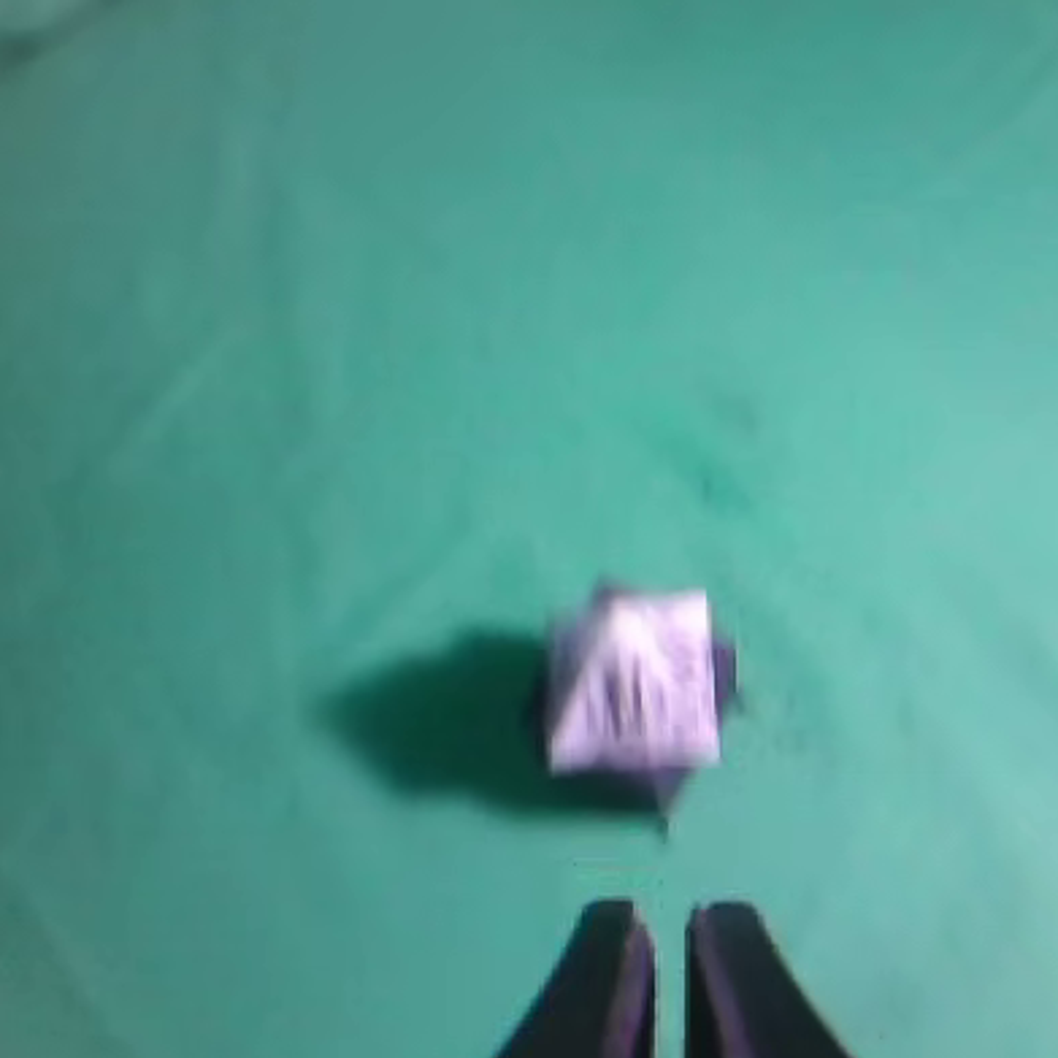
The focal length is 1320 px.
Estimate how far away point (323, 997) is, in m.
0.50
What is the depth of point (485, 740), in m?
0.54
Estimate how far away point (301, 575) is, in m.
0.58
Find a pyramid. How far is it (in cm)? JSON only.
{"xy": [642, 677], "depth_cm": 46.1}
